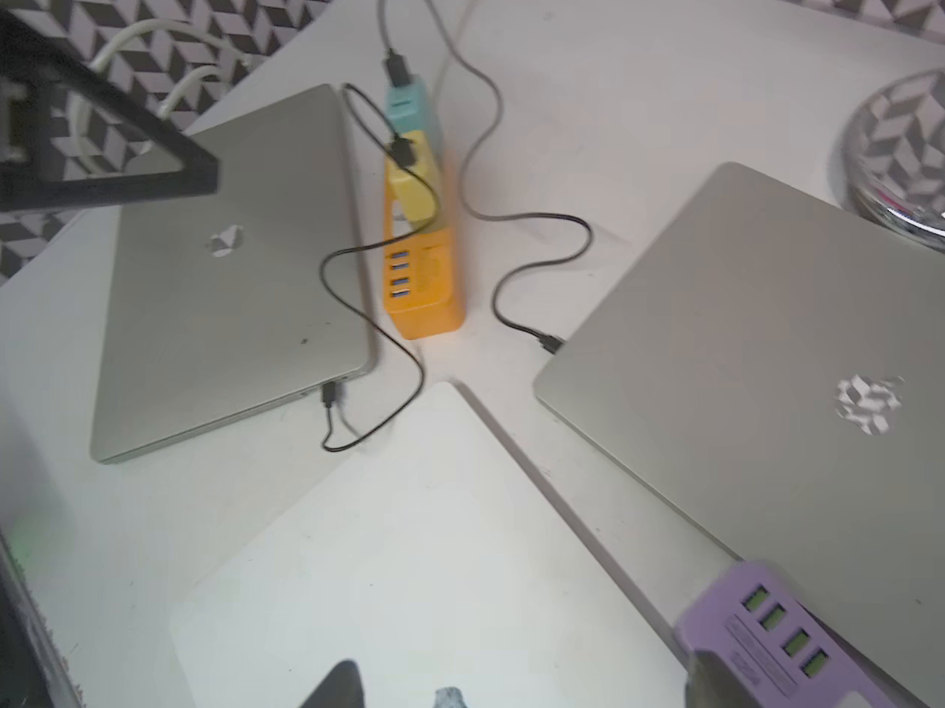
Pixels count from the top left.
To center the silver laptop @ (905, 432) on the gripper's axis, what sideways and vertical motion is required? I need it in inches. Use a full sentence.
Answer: To line the gripper up with the silver laptop @ (905, 432) in its own frame, it should move 8.6 inches to the right and 1.7 inches down.
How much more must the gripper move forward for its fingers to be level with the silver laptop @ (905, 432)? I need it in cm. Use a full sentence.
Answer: Projected onto the approach axis, the distance from the fingertips to the silver laptop @ (905, 432) comes to 15.9 centimeters.
